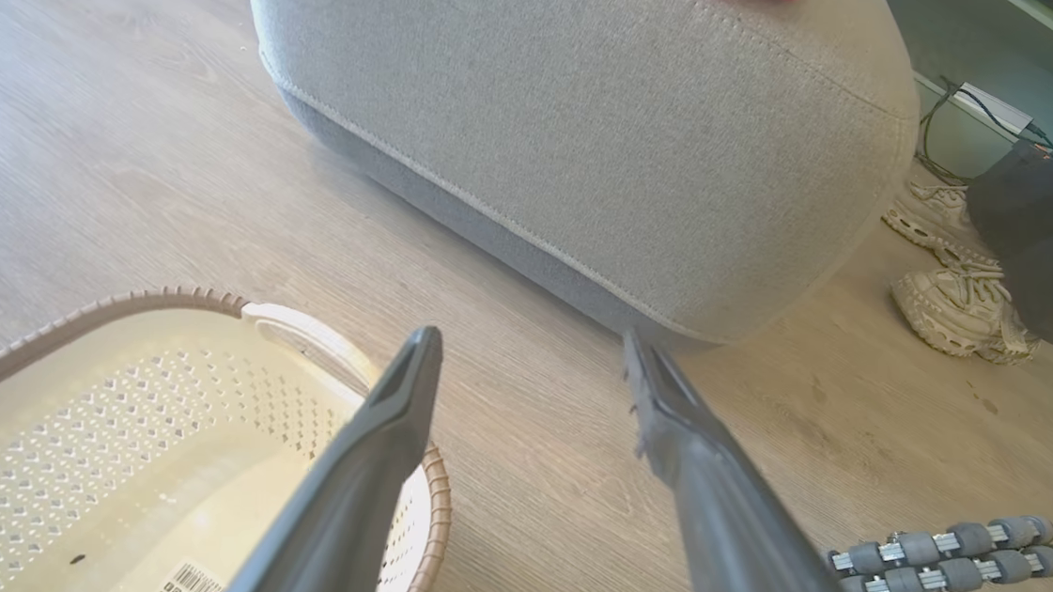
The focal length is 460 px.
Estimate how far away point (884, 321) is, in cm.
72.2
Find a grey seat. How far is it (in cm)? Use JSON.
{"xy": [606, 128], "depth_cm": 32.8}
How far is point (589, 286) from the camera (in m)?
0.426
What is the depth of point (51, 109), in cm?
45.5
